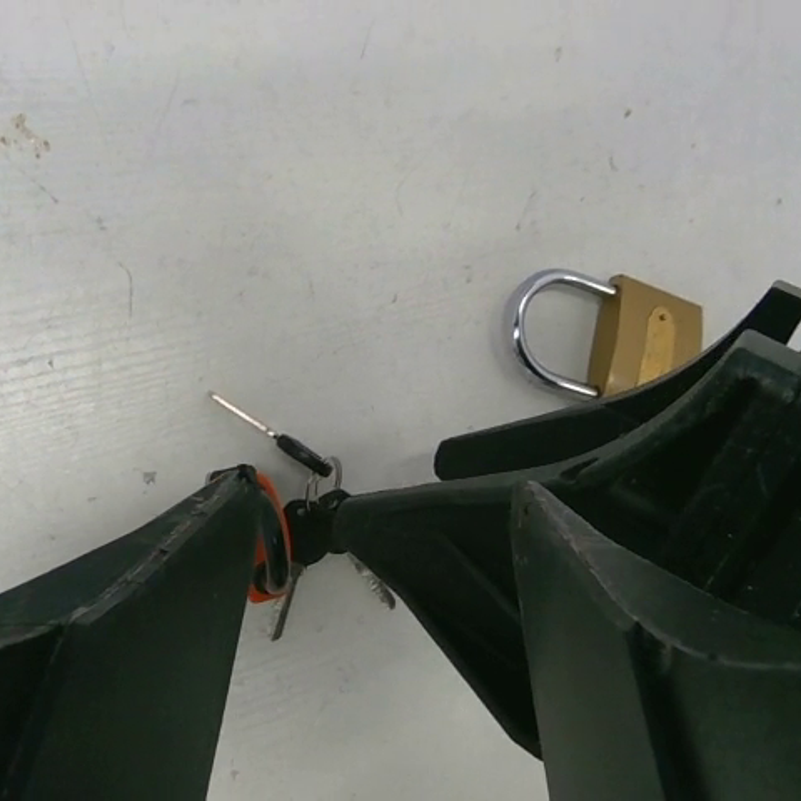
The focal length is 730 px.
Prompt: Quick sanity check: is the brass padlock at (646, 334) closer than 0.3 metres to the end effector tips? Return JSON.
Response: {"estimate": true}

